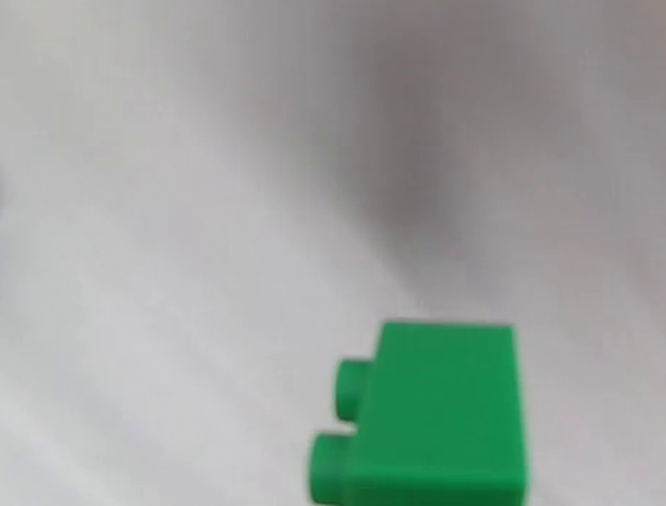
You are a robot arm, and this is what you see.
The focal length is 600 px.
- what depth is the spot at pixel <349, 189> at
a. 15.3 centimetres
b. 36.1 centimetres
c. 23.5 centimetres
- a.
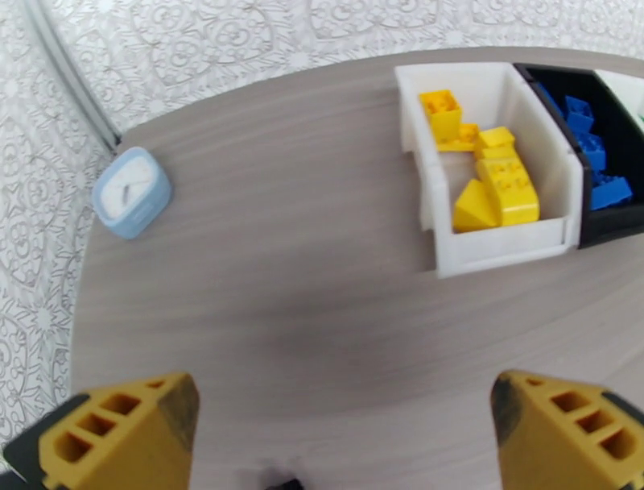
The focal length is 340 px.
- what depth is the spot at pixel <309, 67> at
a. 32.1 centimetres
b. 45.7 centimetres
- b.
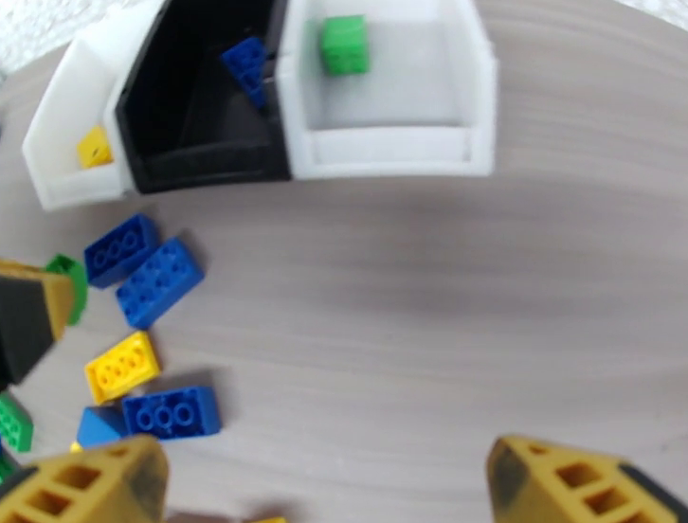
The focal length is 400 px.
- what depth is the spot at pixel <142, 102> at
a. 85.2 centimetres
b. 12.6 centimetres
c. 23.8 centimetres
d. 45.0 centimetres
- c.
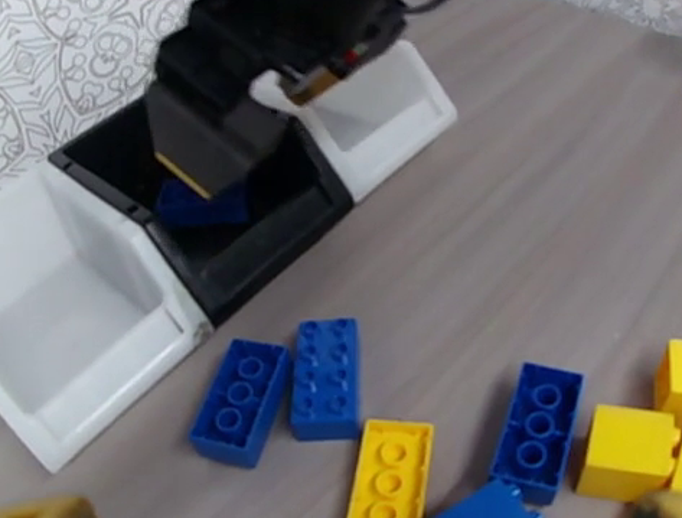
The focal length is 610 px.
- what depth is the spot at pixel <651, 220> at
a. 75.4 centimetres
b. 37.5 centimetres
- b.
